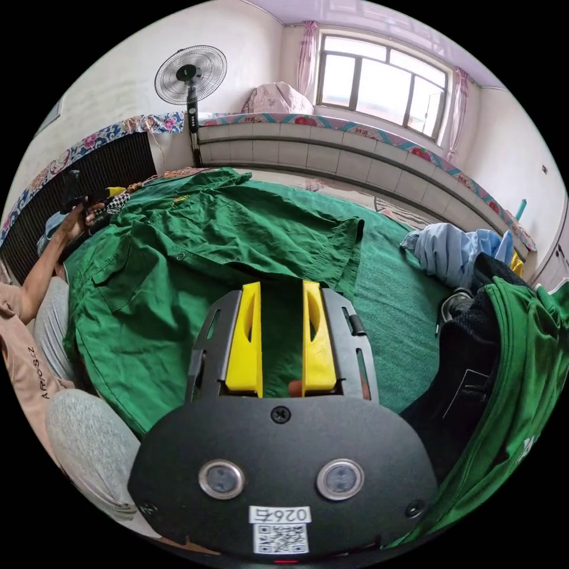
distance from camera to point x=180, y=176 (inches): 32.5
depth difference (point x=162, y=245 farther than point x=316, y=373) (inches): 10.3
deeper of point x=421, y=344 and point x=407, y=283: point x=407, y=283
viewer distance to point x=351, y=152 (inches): 40.0
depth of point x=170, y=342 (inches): 9.7
